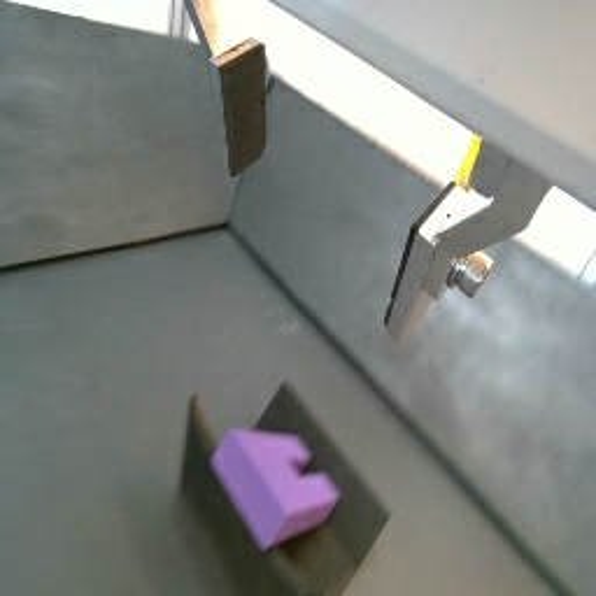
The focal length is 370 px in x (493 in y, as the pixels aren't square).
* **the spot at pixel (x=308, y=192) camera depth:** 51.6cm
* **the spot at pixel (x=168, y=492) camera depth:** 27.2cm
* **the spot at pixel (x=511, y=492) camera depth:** 34.0cm
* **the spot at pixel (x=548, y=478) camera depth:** 33.4cm
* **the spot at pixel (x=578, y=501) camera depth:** 32.4cm
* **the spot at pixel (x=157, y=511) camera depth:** 26.1cm
